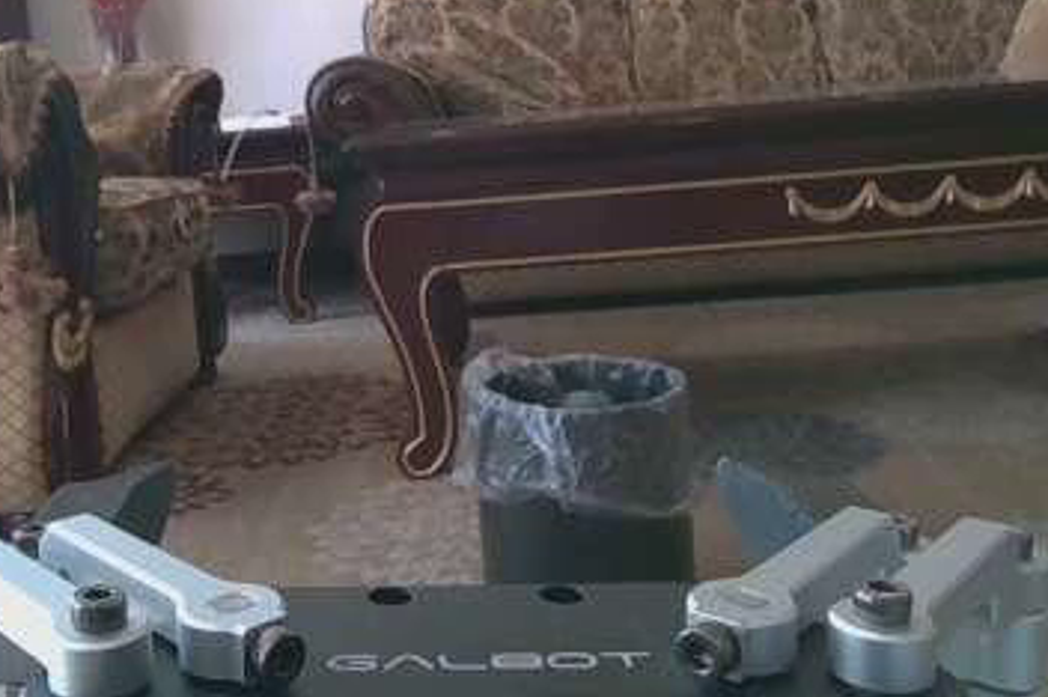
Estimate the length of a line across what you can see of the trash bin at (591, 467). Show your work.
True span ≈ 22.7 cm
Edge pixels: (457, 467), (698, 467)
Apparent span = 698 - 457 = 241 px
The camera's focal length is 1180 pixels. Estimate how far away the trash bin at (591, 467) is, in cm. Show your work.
Depth = focal length × true span / apparent span = 1180 × 22.7 / 241 = 111.1 cm
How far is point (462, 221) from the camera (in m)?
1.654
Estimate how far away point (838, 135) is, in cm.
159.5
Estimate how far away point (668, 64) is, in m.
3.277
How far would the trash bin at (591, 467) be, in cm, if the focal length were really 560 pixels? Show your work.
Depth = focal length × true span / apparent span = 560 × 22.7 / 241 = 52.7 cm
